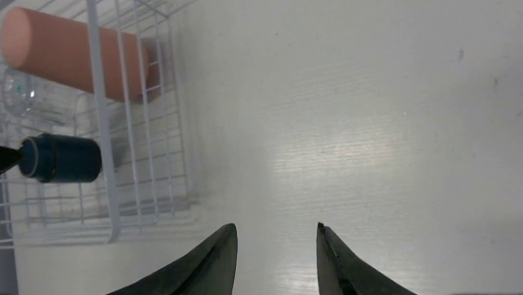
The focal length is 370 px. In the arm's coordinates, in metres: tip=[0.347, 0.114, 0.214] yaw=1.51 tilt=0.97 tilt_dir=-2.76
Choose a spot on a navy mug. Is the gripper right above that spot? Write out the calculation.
Navy mug: pixel (54, 158)
Where the gripper would land: (406, 204)
Offset right in the image ≈ -0.402 m
Offset up in the image ≈ 0.046 m
Image right, in the arm's axes = (cos(yaw), sin(yaw)) = (cos(1.51), sin(1.51)) = (0.061, 0.998)
Image up, in the arm's axes = (-sin(yaw), cos(yaw)) = (-0.998, 0.061)
Move = offset right × image right + offset up × image up = -0.402 × (0.061, 0.998) + 0.046 × (-0.998, 0.061) = (-0.070, -0.398) m
Goal = tip + move = (0.347, 0.114) + (-0.070, -0.398) = (0.277, -0.284) m
Length of the move = √((-0.070)² + (-0.398)²) = 0.404 m
Lined up (within 0.02 m)? 0.404 ≥ 0.02, so no
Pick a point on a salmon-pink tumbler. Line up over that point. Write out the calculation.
Salmon-pink tumbler: pixel (44, 46)
Where the gripper would land: (406, 204)
Offset right in the image ≈ -0.313 m
Offset up in the image ≈ 0.151 m
Image right, in the arm's axes = (cos(yaw), sin(yaw)) = (cos(1.51), sin(1.51)) = (0.061, 0.998)
Image up, in the arm's axes = (-sin(yaw), cos(yaw)) = (-0.998, 0.061)
Move = offset right × image right + offset up × image up = -0.313 × (0.061, 0.998) + 0.151 × (-0.998, 0.061) = (-0.170, -0.303) m
Goal = tip + move = (0.347, 0.114) + (-0.170, -0.303) = (0.177, -0.189) m
Length of the move = √((-0.170)² + (-0.303)²) = 0.347 m
Lined up to begin with (within 0.02 m)? 0.347 ≥ 0.02, so no
